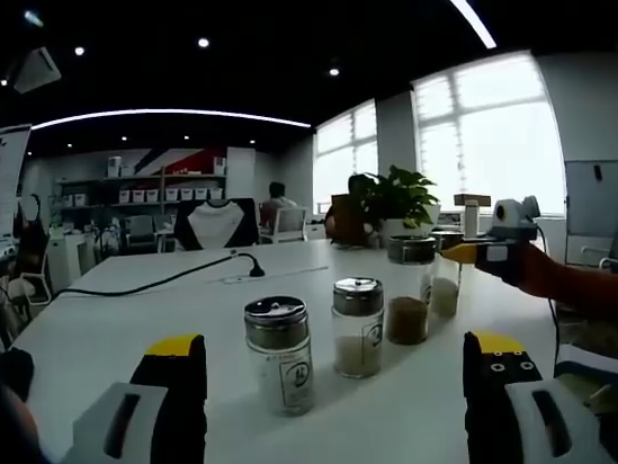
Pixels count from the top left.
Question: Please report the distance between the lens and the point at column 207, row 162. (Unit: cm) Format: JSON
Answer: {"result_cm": 470.4}

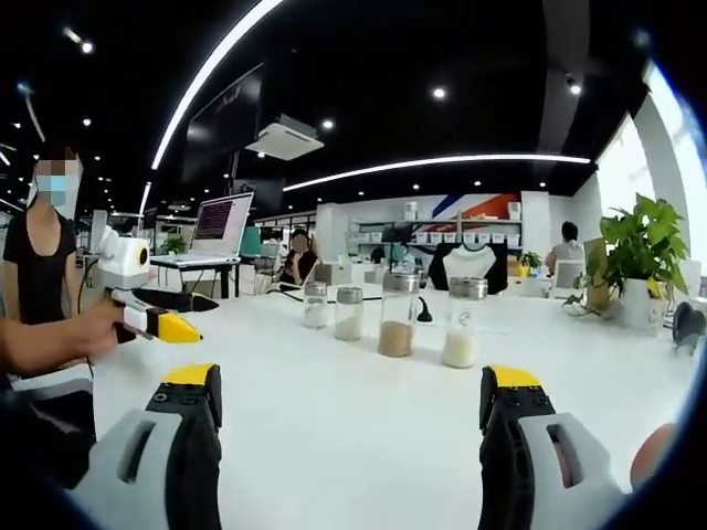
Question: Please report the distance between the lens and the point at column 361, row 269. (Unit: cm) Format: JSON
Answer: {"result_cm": 382.6}

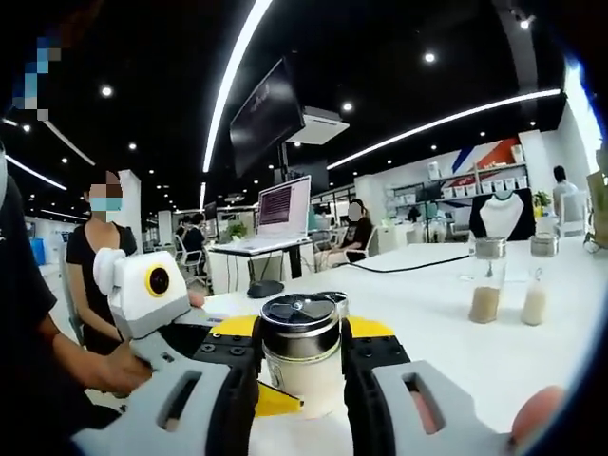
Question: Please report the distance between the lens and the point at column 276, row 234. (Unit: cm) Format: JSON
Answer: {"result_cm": 83.0}

